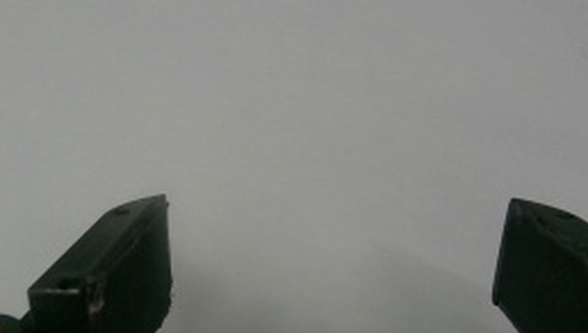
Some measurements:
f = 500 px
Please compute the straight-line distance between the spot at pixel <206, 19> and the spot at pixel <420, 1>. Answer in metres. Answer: In the real scene, the spot at pixel <206, 19> and the spot at pixel <420, 1> are separated by 0.11 m, point to point.
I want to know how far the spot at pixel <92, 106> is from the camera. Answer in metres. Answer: The camera is separated from the spot at pixel <92, 106> by 0.19 m.
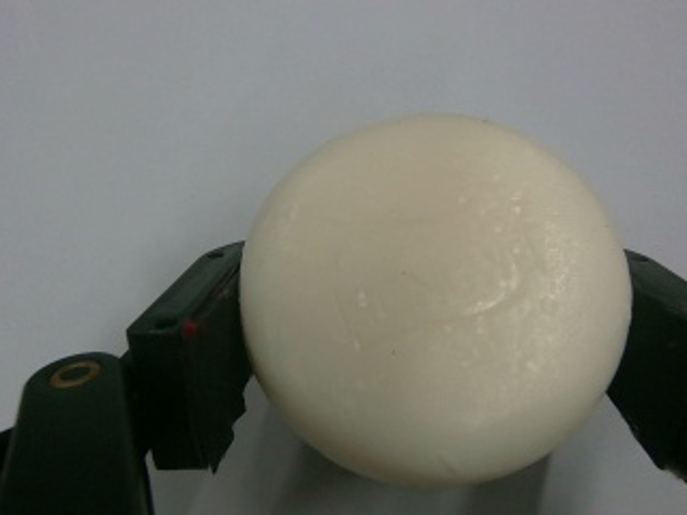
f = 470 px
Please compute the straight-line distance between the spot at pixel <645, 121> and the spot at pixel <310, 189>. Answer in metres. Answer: In the real scene, the spot at pixel <645, 121> and the spot at pixel <310, 189> are separated by 0.12 m, point to point.
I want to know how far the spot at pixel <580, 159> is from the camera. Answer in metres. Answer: The camera is separated from the spot at pixel <580, 159> by 0.14 m.
